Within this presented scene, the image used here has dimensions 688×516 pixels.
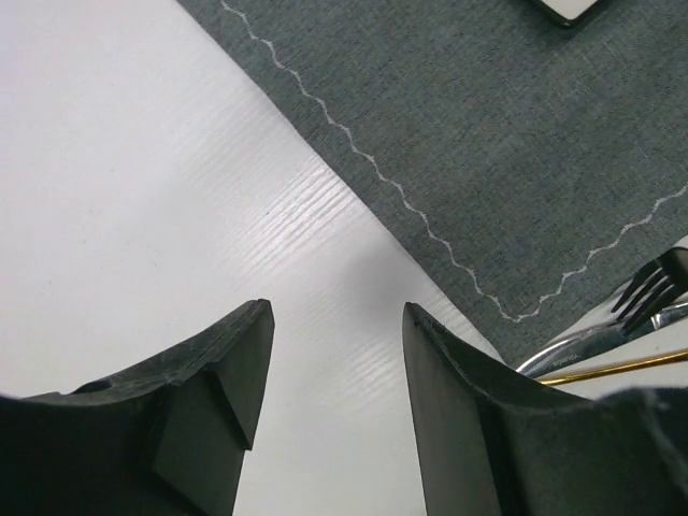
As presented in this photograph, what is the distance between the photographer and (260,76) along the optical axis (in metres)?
0.249

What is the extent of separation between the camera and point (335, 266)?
26.1 cm

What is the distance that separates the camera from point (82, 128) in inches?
10.50

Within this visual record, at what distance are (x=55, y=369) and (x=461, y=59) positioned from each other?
1.103 ft

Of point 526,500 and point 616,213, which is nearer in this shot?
point 526,500

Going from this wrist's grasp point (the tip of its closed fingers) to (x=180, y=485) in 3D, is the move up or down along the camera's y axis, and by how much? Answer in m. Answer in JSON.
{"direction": "down", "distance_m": 0.023}

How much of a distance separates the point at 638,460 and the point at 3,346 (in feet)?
1.241

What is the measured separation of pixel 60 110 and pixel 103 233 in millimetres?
83

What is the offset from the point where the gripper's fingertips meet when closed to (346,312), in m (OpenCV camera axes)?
(0.003, 0.015, 0.115)

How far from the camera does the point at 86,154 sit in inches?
10.58

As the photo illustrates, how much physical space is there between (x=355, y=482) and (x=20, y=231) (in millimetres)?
282

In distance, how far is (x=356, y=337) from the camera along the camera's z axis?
266mm

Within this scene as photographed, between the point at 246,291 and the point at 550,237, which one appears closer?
the point at 550,237

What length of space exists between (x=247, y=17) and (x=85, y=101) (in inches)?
4.61

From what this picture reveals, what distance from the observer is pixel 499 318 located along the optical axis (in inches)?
9.96

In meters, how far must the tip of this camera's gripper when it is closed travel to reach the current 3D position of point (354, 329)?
0.119

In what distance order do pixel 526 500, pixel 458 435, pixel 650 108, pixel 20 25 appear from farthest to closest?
pixel 20 25
pixel 650 108
pixel 458 435
pixel 526 500

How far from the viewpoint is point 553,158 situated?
0.776 ft

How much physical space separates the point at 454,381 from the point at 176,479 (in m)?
0.052

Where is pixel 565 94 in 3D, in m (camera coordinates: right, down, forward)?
(0.121, -0.093, 0.231)

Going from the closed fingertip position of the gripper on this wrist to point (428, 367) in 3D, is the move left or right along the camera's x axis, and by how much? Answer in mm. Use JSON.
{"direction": "right", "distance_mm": 23}

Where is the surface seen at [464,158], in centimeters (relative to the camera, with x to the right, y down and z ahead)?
(6.7, -6.0, 24.4)

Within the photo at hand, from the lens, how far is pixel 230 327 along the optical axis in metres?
0.113

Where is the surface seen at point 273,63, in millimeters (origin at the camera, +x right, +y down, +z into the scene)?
(-44, -117, 247)

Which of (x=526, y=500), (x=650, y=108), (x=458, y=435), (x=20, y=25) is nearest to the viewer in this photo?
(x=526, y=500)

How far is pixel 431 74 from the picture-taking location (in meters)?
0.239

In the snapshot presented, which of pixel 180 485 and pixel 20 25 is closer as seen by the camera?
pixel 180 485
